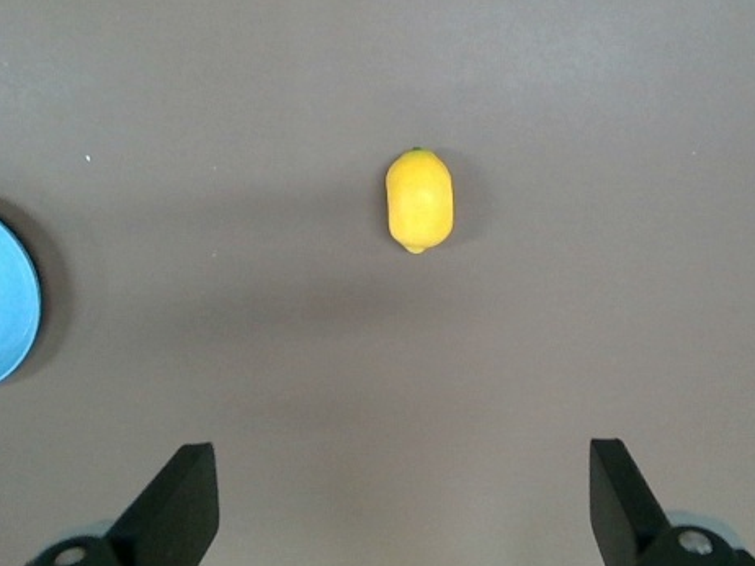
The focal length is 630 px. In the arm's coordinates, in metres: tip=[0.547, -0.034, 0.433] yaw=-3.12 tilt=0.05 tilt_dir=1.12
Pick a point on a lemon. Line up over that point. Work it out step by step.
Lemon: pixel (417, 177)
Going straight down, the gripper lands at: (438, 221)
Offset right in the image ≈ -0.017 m
Offset up in the image ≈ 0.037 m
Image right, in the arm's axes = (cos(yaw), sin(yaw)) = (cos(-3.12), sin(-3.12)) = (-1.000, -0.022)
Image up, in the arm's axes = (-sin(yaw), cos(yaw)) = (0.022, -1.000)
Move = offset right × image right + offset up × image up = -0.017 × (-1.000, -0.022) + 0.037 × (0.022, -1.000) = (0.018, -0.037) m
Target = tip + move = (0.547, -0.034) + (0.018, -0.037) = (0.565, -0.071) m
Distance to move = √(0.018² + (-0.037)²) = 0.041 m
Lined up before the move (within 0.02 m)? 0.041 ≥ 0.02, so no
